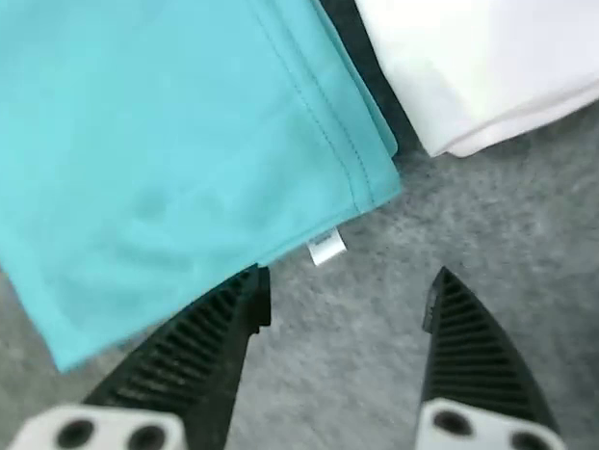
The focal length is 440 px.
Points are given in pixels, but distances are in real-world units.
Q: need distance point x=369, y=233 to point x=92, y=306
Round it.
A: Straight line: 13 cm.
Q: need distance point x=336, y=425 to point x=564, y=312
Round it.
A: Straight line: 10 cm.
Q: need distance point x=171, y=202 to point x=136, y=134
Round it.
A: Straight line: 3 cm.
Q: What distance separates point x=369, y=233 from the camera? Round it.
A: About 17 cm from the camera.
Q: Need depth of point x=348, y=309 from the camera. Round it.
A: Depth: 18 cm.
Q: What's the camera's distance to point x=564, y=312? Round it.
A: 17 cm, roughly.
